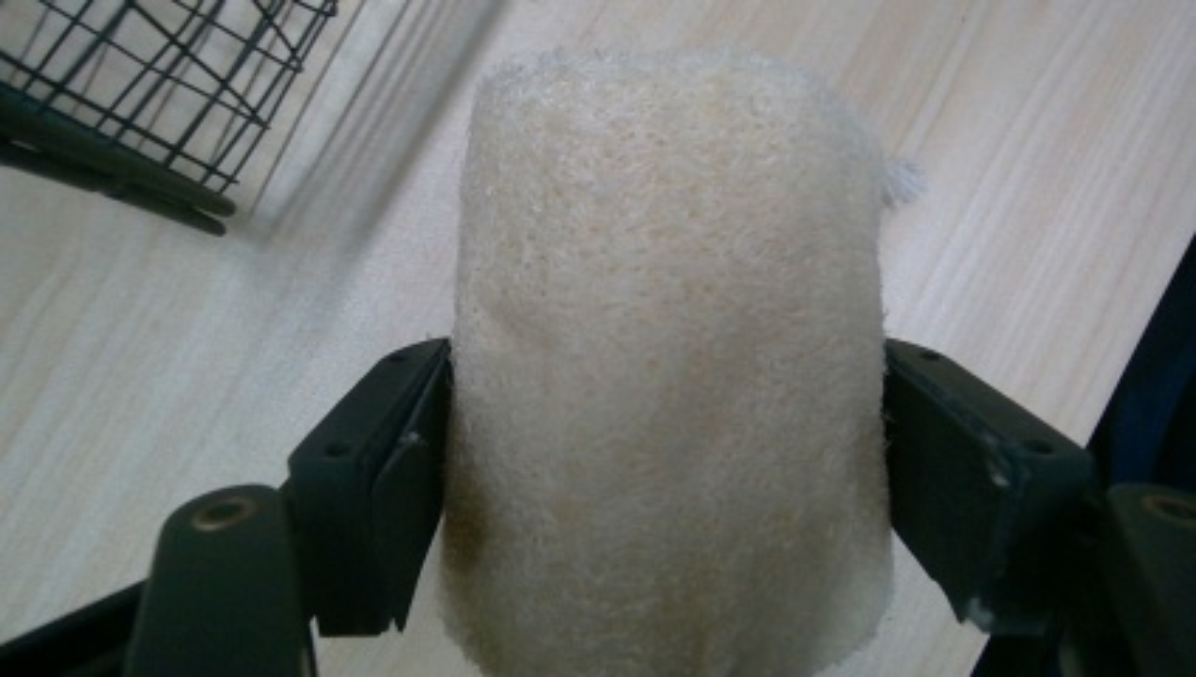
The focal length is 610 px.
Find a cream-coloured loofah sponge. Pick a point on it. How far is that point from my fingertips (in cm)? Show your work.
Where the fingertips would meet: at (653, 373), depth ≈ 11.2 cm
Cream-coloured loofah sponge: at (672, 368), depth ≈ 7.2 cm
Ahead = object depth − fingertip depth = 7.2 − 11.2 = -4.0 cm
Right of the fingertips ≈ -0.2 cm
Down from the fingertips ≈ -0.3 cm
Total distance = √(ahead² + right² + down²) = √((-4.0)² + (-0.2)² + (-0.3)²) = 4.0 cm
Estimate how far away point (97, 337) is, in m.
0.122
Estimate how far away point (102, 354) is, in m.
0.122
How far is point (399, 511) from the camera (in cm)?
7.2
